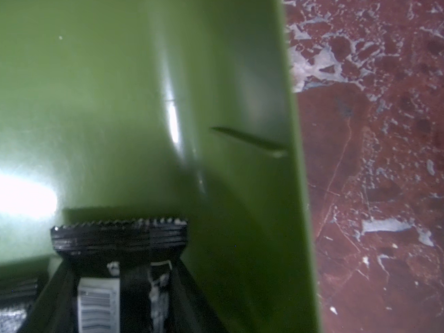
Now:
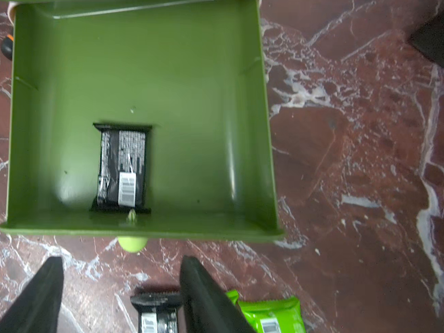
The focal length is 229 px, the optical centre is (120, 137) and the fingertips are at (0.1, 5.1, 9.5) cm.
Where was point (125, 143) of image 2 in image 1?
out of view
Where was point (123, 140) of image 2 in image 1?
out of view
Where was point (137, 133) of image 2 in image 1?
[7, 310]
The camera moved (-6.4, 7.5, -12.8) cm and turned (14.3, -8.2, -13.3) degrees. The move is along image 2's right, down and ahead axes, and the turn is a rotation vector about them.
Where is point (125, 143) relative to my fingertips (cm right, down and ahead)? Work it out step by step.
Same point in image 1: out of view, so can't triangulate
Depth by eye ~ 20.5 cm
Right of the camera = (x - centre x) * depth / focal length = (125 - 120) * 20.5 / 229 = 0.4 cm
Down from the camera = (y - centre y) * depth / focal length = (143 - 137) * 20.5 / 229 = 0.5 cm
Offset = (right, down, depth) - fingertips = (0.4, 0.5, 20.5) - (0.1, 5.1, 9.5) = (0.3, -4.6, 11.0) cm
Between the fingers? no
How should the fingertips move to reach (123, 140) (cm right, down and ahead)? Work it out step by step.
Same point in image 1: out of view, so can't triangulate
Depth by eye ~ 20.5 cm
Right of the camera = (x - centre x) * depth / focal length = (123 - 120) * 20.5 / 229 = 0.3 cm
Down from the camera = (y - centre y) * depth / focal length = (140 - 137) * 20.5 / 229 = 0.3 cm
Offset = (right, down, depth) - fingertips = (0.3, 0.3, 20.5) - (0.1, 5.1, 9.5) = (0.2, -4.8, 11.0) cm
Between the fingers? no
